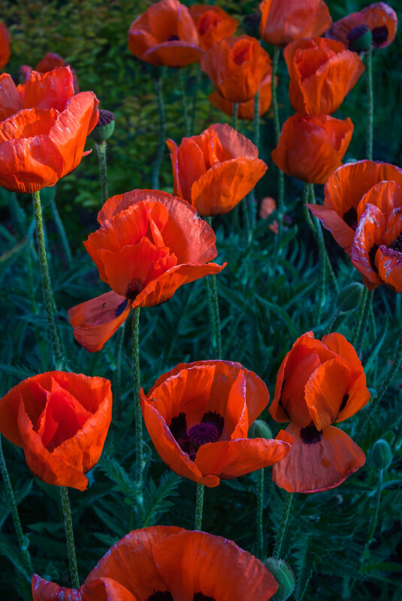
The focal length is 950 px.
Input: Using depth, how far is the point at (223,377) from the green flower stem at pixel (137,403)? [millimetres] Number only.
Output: 89
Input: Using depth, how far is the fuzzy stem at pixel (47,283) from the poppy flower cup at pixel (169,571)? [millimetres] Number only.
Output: 292
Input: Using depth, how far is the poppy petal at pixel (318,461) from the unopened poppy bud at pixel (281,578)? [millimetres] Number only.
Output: 87
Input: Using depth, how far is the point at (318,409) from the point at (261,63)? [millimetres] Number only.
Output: 488
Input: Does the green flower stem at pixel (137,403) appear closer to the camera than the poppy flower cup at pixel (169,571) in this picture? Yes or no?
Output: no
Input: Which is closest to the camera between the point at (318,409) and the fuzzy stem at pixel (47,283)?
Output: point at (318,409)
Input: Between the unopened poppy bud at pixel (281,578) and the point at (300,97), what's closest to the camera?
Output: unopened poppy bud at pixel (281,578)
